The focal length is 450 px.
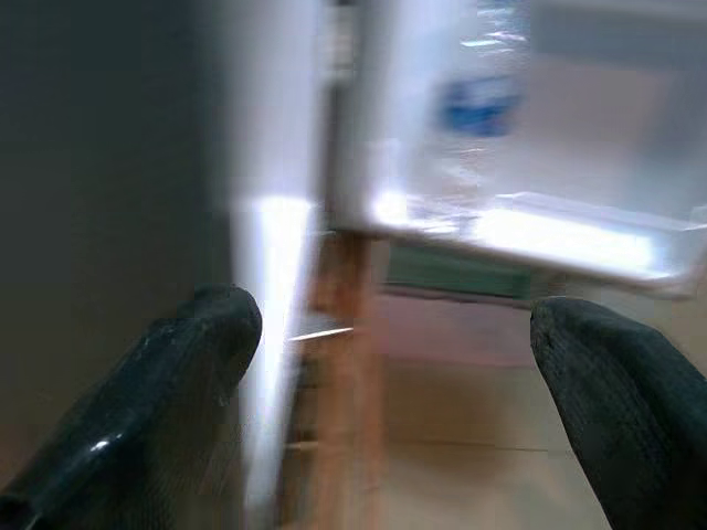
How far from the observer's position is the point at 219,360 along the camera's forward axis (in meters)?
0.081

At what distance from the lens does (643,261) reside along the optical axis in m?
0.436

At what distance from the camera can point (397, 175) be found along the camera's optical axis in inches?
16.52

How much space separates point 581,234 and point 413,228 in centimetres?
16.7

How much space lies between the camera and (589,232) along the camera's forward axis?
443mm

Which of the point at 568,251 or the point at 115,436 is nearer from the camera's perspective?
the point at 115,436

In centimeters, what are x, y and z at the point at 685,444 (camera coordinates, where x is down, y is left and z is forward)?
(2.3, -4.2, 5.7)

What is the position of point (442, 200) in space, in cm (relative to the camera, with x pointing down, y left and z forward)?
(-6.1, -8.0, 42.4)

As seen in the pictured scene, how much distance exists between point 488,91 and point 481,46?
34 millimetres

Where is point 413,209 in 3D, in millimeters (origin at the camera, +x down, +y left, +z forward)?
(-53, -54, 431)

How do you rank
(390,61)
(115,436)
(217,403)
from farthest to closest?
1. (390,61)
2. (217,403)
3. (115,436)

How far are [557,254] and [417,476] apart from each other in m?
0.669

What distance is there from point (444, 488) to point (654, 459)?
962mm

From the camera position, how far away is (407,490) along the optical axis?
896 mm

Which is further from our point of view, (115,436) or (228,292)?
(228,292)

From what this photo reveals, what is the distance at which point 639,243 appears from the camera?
44.0 cm

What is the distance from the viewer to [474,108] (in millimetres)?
366

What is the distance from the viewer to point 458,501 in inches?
35.12

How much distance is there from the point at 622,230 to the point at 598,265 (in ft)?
0.147

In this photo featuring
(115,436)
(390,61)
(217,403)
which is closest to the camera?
(115,436)

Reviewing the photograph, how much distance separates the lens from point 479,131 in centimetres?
38.2

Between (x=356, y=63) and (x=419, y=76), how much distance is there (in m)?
0.058

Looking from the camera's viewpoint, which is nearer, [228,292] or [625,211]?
[228,292]
